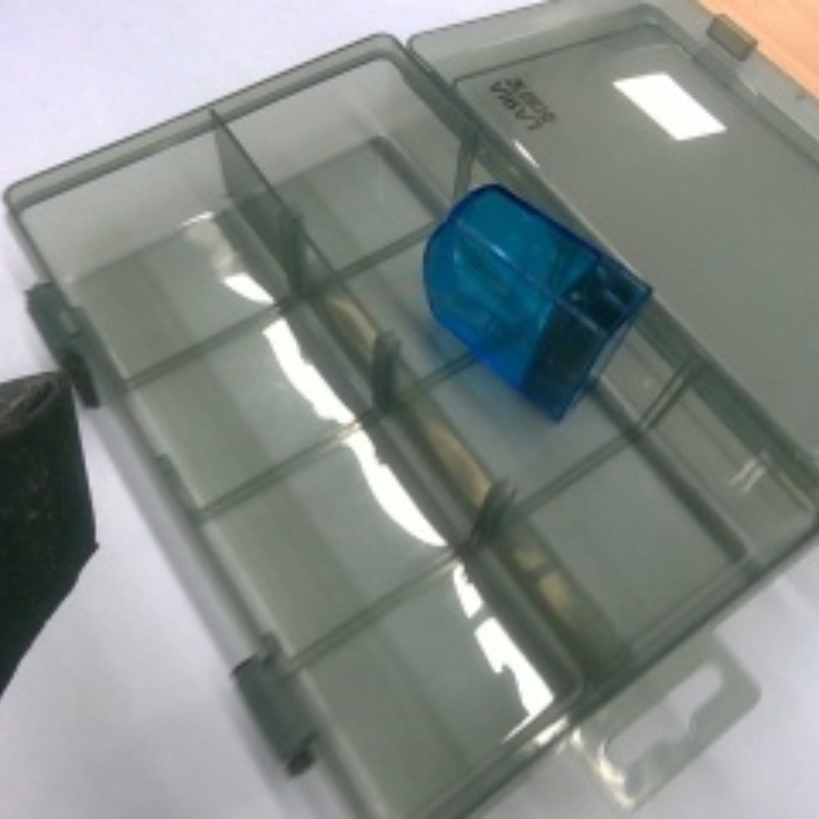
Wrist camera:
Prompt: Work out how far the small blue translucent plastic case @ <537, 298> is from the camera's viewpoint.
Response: About 0.190 m.

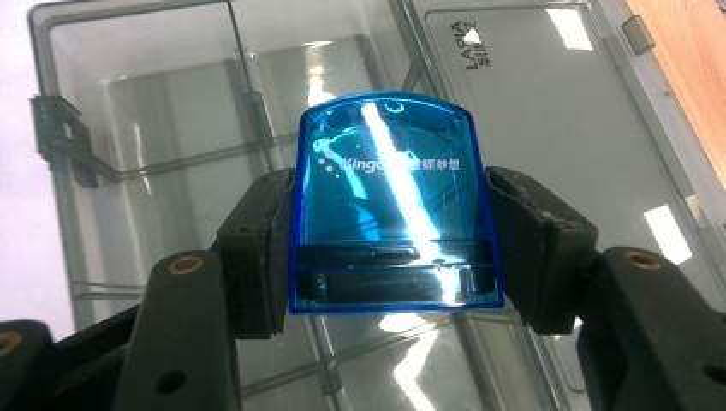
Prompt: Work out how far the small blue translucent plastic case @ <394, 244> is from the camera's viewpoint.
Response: About 0.090 m.

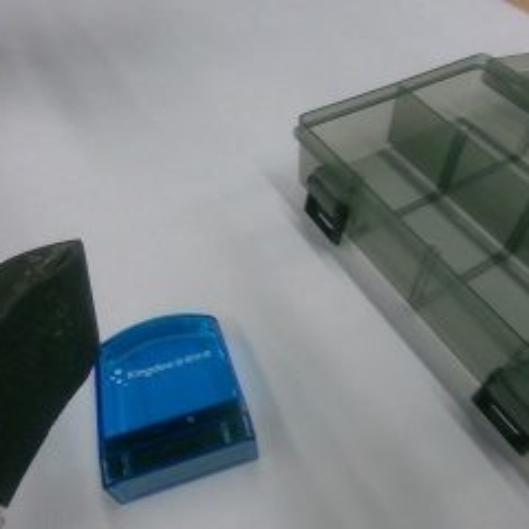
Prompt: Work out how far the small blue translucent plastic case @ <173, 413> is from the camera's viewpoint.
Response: About 0.163 m.

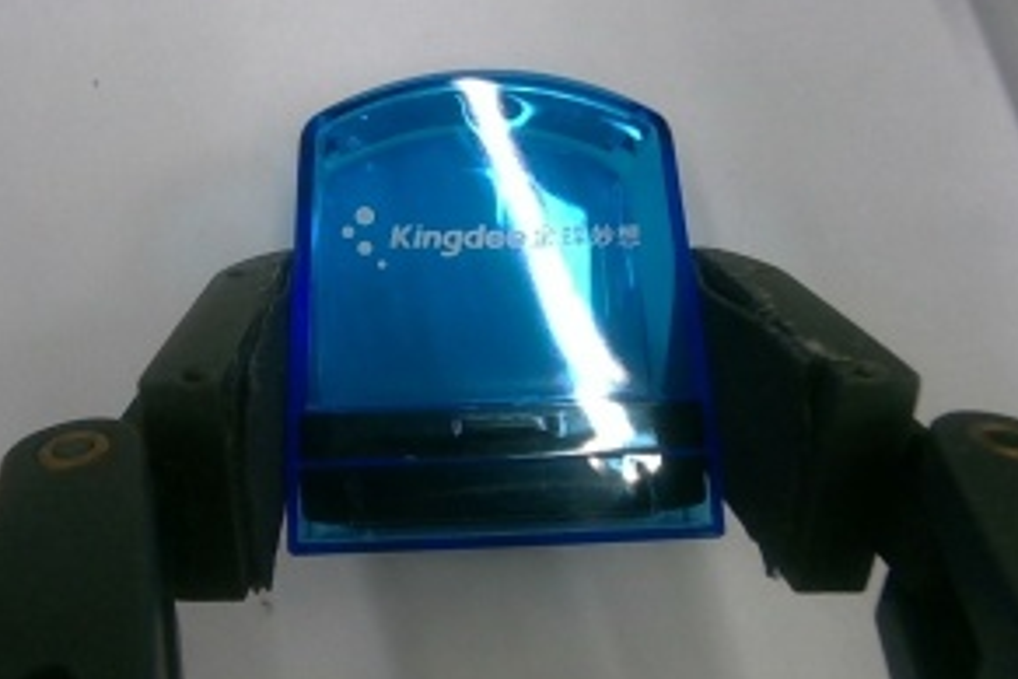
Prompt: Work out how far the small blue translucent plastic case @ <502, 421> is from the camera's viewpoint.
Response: About 0.085 m.

